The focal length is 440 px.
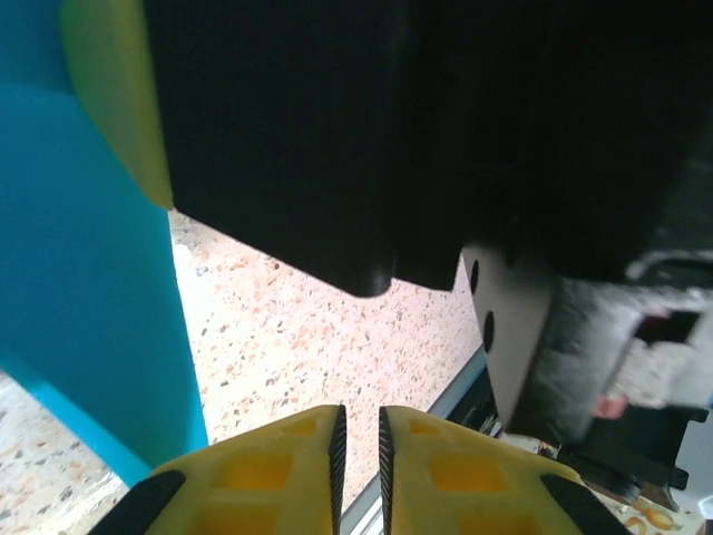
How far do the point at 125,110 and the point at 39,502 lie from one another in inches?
3.87

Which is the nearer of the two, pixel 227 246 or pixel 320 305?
pixel 227 246

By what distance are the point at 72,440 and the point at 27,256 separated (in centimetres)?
4.8

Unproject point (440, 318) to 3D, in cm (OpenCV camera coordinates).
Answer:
(5.1, 3.1, 26.1)

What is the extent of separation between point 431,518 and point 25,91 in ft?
0.312

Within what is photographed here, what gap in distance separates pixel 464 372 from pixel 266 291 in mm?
236

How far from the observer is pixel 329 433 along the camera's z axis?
7.5cm

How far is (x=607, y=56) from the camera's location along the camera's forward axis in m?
0.039

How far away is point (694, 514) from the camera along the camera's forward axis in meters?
0.278

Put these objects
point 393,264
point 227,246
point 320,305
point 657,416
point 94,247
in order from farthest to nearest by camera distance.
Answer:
1. point 657,416
2. point 320,305
3. point 227,246
4. point 94,247
5. point 393,264

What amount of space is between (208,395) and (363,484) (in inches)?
5.95

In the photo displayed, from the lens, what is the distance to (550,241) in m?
0.045

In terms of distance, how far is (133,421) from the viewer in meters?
0.115

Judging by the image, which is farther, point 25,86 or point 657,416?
point 657,416

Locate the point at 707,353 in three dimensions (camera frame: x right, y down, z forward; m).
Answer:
(0.035, 0.009, 0.043)

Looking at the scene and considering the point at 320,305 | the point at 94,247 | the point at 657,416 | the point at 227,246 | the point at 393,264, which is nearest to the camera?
the point at 393,264

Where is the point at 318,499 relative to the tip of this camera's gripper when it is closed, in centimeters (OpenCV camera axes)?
(-0.6, -0.3, -3.5)

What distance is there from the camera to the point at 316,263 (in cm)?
6.4

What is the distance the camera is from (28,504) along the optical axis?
0.329 feet

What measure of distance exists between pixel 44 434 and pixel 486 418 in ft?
1.148

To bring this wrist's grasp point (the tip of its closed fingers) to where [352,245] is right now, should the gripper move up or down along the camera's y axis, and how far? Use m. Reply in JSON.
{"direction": "up", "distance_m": 0.037}

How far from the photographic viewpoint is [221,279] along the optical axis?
0.124m

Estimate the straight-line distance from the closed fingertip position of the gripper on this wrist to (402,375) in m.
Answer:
0.154

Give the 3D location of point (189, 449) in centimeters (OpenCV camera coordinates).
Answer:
(-5.2, 5.7, 13.4)

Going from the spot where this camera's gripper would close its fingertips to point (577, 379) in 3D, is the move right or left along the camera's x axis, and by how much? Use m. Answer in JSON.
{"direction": "right", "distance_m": 0.022}

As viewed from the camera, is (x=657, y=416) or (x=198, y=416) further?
(x=657, y=416)

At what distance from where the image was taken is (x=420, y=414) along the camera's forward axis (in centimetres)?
8.2
